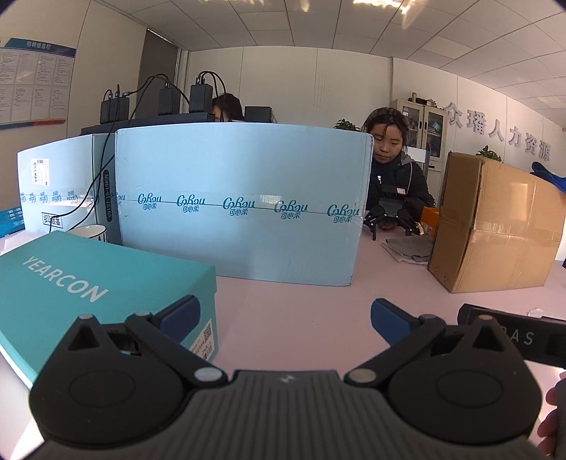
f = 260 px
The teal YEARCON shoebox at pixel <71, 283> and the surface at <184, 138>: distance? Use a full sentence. distance from the teal YEARCON shoebox at pixel <71, 283> to the surface at <184, 138> is roughly 29.1 centimetres
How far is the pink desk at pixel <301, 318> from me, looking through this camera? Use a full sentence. Relative to the camera, the pink desk at pixel <301, 318> sits at a depth of 37.1 centimetres.
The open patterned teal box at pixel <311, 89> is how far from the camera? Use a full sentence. This photo doesn't show any open patterned teal box.
